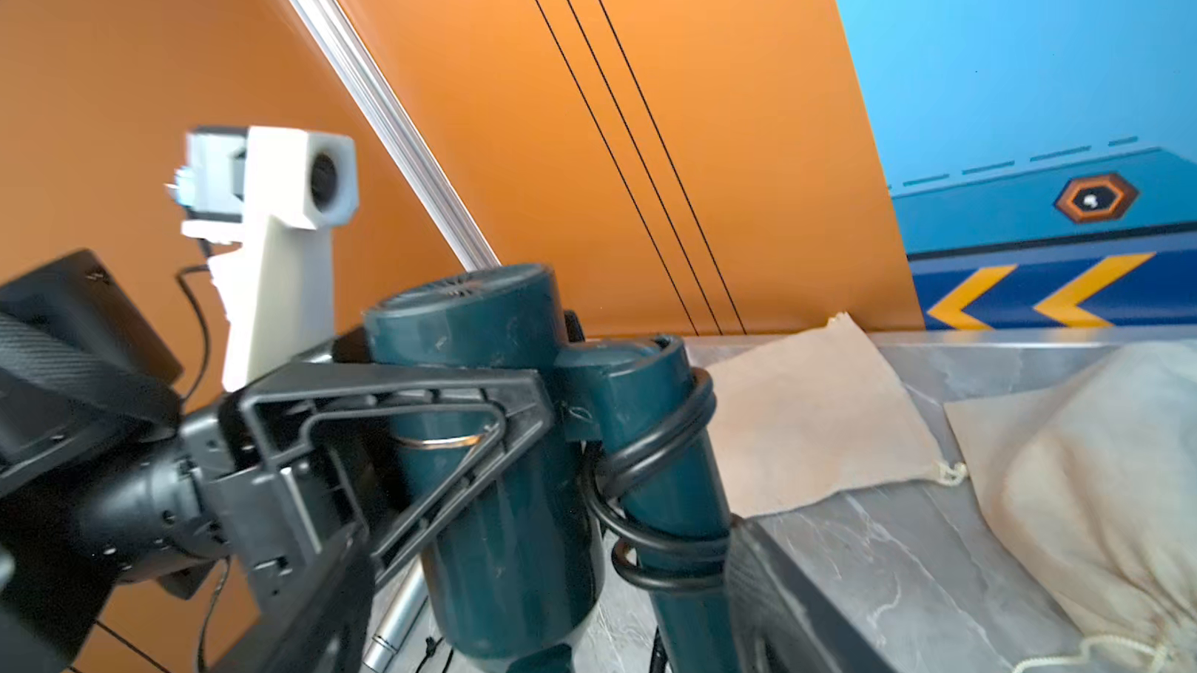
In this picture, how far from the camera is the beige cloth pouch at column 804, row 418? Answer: 51.5 cm
